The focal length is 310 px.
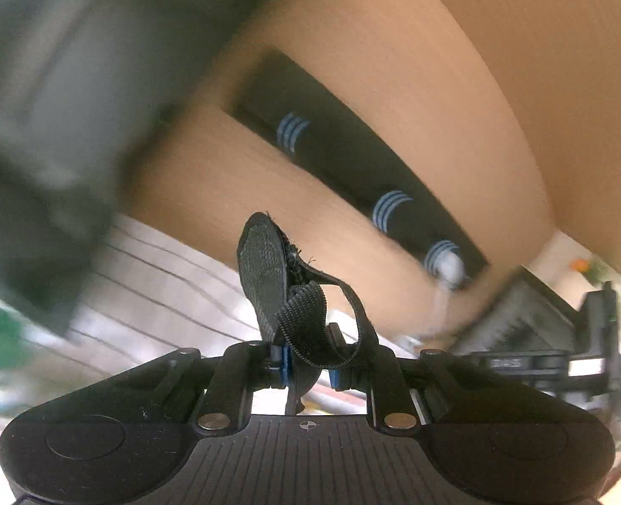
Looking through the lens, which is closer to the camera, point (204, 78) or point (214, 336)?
point (204, 78)

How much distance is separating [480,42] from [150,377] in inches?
19.84

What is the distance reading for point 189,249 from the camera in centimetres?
34.5

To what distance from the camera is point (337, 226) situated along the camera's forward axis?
0.42m

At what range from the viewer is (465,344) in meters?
0.49

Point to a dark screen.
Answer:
[52,122]

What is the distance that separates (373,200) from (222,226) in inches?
7.60

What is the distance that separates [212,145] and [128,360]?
0.26 metres

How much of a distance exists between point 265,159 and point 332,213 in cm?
11.6

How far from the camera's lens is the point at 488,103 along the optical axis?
38.7 centimetres

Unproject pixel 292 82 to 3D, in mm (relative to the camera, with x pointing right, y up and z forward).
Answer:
(-19, 183, 303)

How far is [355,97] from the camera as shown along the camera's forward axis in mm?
334

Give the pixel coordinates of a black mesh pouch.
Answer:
(263, 270)

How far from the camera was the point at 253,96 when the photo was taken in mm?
301

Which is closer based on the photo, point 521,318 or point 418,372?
point 418,372

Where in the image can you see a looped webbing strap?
(305, 329)

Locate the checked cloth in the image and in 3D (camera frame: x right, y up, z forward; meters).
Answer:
(158, 270), at (-0.179, -0.021, 0.340)

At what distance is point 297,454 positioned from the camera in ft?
0.17

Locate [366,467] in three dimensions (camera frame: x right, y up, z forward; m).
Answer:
(0.010, -0.039, 0.047)

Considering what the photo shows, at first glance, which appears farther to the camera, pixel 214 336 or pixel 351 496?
pixel 214 336

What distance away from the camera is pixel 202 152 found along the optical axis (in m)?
0.32
